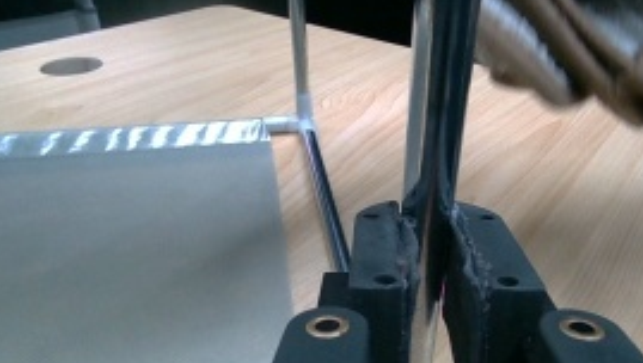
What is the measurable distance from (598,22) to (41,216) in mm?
276

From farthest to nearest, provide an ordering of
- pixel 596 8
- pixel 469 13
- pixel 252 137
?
pixel 252 137 > pixel 596 8 > pixel 469 13

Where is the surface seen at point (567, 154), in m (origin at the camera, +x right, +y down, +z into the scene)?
(0.170, -0.019, 0.344)

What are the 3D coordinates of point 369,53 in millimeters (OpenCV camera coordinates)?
(50, -128, 531)

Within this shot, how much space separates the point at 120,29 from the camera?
0.595m

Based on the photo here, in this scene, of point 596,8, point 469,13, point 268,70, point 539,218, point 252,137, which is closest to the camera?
point 469,13

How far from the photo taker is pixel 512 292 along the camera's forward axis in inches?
2.84

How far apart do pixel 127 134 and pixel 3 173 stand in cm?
7.5

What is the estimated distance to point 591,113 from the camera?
40.4cm

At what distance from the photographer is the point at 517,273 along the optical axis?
0.250 feet

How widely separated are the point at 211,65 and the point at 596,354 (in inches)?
18.60

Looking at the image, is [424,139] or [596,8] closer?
[424,139]

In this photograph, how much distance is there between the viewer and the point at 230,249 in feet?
0.851

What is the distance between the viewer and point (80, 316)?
223 mm

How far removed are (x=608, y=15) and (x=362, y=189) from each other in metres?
0.167

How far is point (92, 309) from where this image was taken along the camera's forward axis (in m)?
0.226

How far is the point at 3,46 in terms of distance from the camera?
1.645 meters

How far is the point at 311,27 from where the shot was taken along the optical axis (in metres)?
0.614

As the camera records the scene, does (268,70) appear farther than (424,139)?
Yes

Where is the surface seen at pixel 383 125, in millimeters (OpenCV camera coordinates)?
(47, -41, 385)

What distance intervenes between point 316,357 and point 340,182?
0.250 metres

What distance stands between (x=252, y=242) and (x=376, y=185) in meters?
0.088

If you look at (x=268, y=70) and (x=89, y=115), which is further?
(x=268, y=70)
